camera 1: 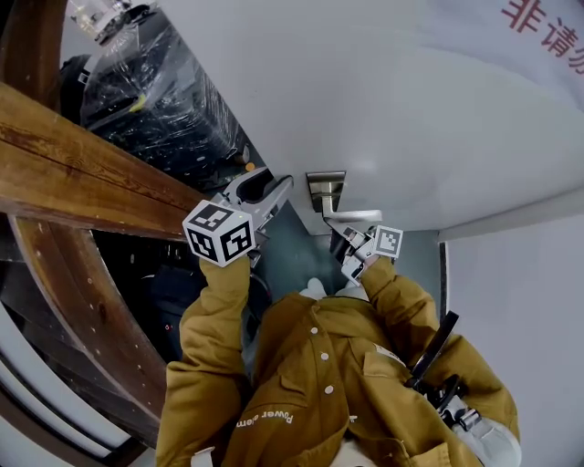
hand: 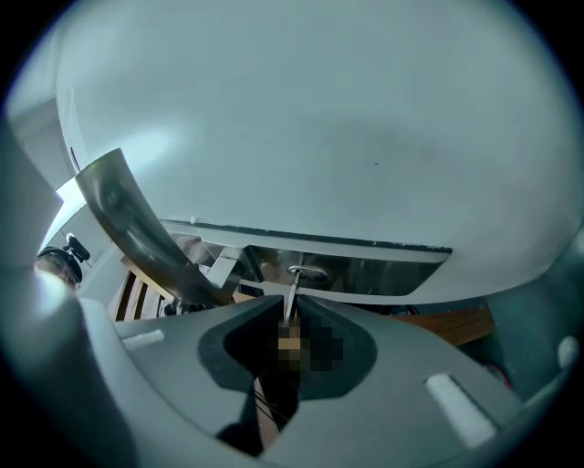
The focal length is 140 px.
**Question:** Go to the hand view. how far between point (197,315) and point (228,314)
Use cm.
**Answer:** 1.7 cm

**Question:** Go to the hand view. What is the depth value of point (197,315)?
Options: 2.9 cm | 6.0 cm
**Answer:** 6.0 cm

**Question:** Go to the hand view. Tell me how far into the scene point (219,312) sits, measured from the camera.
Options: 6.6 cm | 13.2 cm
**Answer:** 6.6 cm

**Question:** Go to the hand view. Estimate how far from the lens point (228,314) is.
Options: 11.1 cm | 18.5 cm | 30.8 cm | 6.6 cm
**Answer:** 6.6 cm

